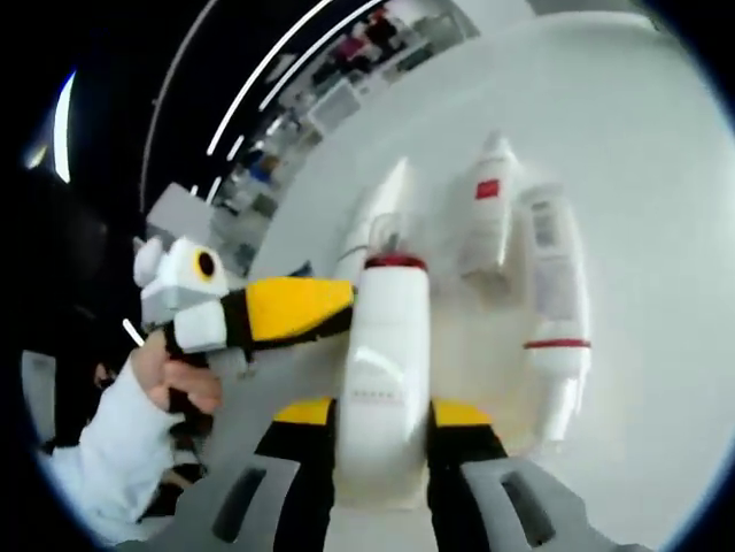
**Question:** In this photo, does the white bottle at column 385, row 378 lie less than 51 millimetres from the point the shot was taken from? Return JSON.
**Answer:** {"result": false}

**Question:** In this photo, does the spot at pixel column 267, row 385 lie less than 100 millimetres from the point the shot was taken from? Return JSON.
**Answer:** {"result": false}

**Question:** In this photo, does the red-banded tube at column 551, row 299 lie less than 38 millimetres from the point the shot was taken from? Return JSON.
**Answer:** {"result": false}

**Question:** In this photo, does the spot at pixel column 510, row 156 lie less than 200 millimetres from the point the shot was taken from? Return JSON.
**Answer:** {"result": true}

**Question:** In this photo, does the red-labelled tube at column 488, row 212 lie less than 300 millimetres from the point the shot was taken from? Return JSON.
**Answer:** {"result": true}

**Question:** In this photo, does the spot at pixel column 489, row 250 lie less than 60 millimetres from the point the shot was taken from? Return JSON.
**Answer:** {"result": false}

